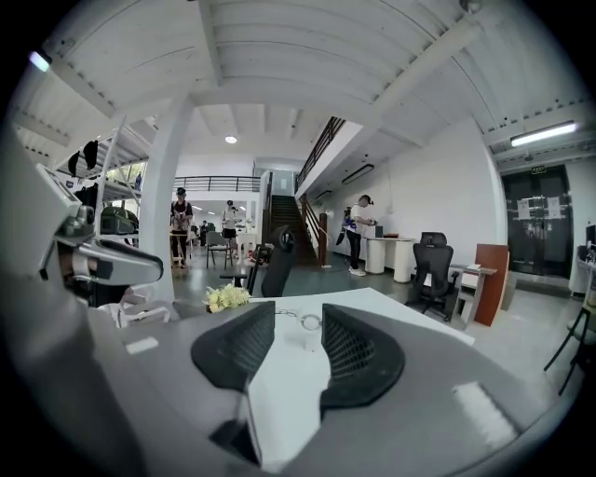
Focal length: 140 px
Okay, the spot at pixel [400, 232] versus the spot at pixel [397, 254]: which one's closer to the camera? Answer: the spot at pixel [397, 254]
What distance separates the spot at pixel [397, 254] from the spot at pixel [377, 269]? Answer: 1.9 feet
Measure the straight-line distance from the spot at pixel [294, 305] to the spot at pixel [200, 293]. Answer: 5.5 feet
Based on this photo, what's the distance between the spot at pixel [400, 232] and the spot at pixel [391, 173]? Answer: 4.2 feet
depth from camera for the spot at pixel [294, 305] Answer: 1.9 feet
From the viewpoint of this shot, is the spot at pixel [200, 293] under 12 feet away? Answer yes or no. Answer: yes
What's the range from the camera to the spot at pixel [377, 269]? Answer: 8.4 feet
Give me the range from the camera to the spot at pixel [237, 270]. Answer: 8.8 feet
